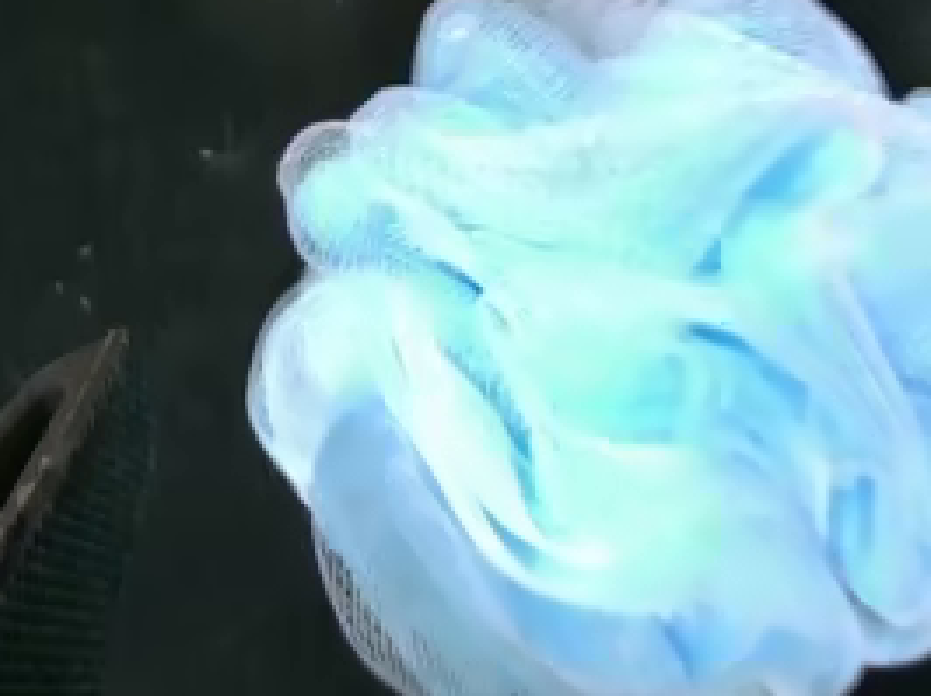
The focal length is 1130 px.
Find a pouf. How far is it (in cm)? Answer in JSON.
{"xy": [638, 431], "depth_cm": 16.0}
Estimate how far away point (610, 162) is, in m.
0.160
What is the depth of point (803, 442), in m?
0.159
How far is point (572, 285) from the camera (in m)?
0.159
